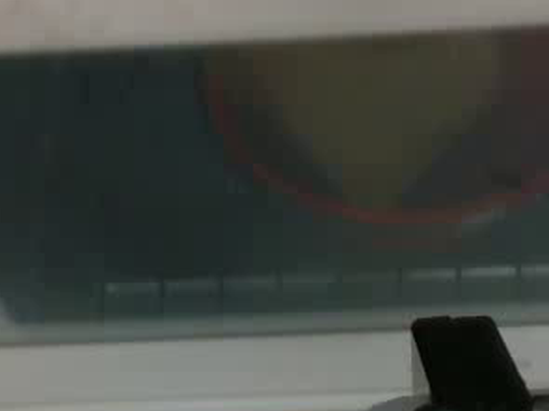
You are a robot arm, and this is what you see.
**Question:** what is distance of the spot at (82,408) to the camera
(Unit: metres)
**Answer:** 0.428 metres

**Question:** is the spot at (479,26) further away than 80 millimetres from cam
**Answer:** yes

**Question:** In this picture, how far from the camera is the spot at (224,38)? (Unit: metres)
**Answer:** 0.202 metres

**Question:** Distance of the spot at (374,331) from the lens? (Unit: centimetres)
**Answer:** 39.2 centimetres

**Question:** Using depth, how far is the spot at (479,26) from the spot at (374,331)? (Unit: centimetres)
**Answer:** 20.6 centimetres

